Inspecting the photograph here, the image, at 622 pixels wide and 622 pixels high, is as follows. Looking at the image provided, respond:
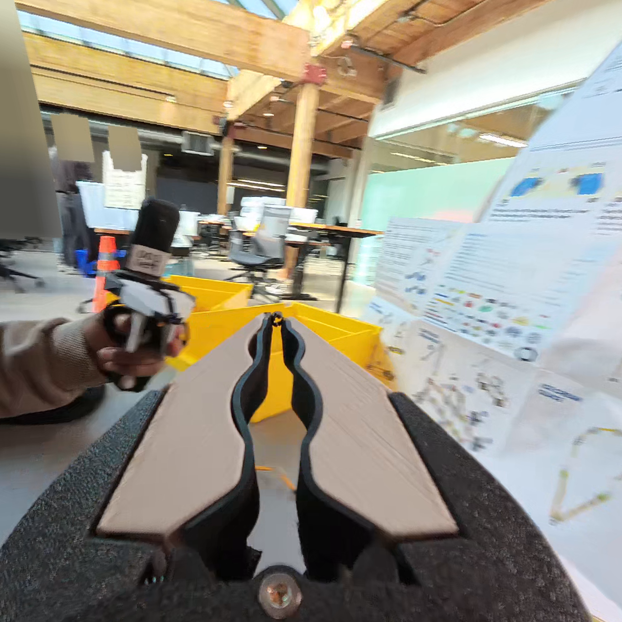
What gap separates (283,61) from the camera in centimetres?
538.9

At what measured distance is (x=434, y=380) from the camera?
520 mm

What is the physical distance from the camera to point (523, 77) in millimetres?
4378

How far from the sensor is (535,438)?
386 millimetres

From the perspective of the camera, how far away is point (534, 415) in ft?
1.295

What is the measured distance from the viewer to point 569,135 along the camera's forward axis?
1.732ft

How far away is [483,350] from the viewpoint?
0.460 m

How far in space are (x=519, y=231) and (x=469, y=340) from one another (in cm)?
14.1

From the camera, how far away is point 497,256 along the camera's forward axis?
0.492 meters

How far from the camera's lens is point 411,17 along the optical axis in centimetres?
504.9

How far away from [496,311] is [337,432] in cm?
43.6

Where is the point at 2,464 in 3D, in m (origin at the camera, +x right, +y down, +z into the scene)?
(-0.313, 0.157, 0.326)

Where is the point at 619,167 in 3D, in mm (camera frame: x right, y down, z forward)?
(328, -145, 454)

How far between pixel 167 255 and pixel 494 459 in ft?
1.424

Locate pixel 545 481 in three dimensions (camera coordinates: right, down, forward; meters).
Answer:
(0.227, 0.171, 0.361)
